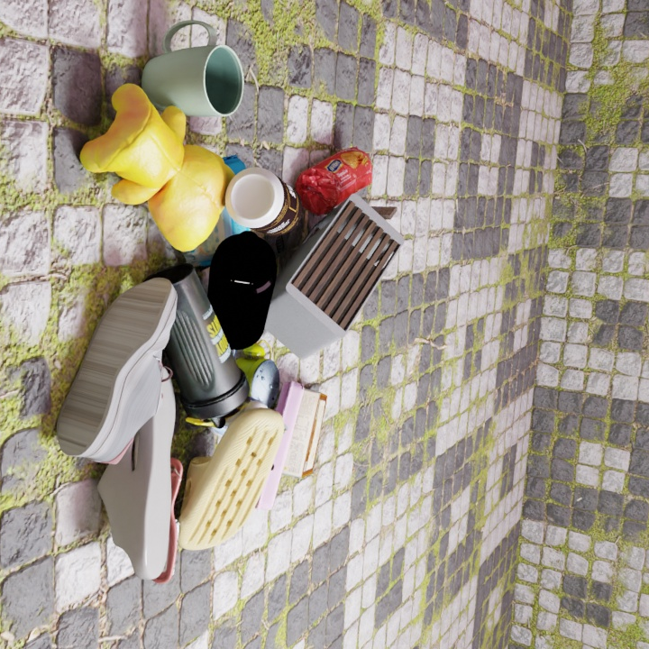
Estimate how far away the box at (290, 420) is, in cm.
130.1
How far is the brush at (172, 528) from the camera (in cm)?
114.2
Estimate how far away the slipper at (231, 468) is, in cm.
117.0
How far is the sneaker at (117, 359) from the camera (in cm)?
99.0
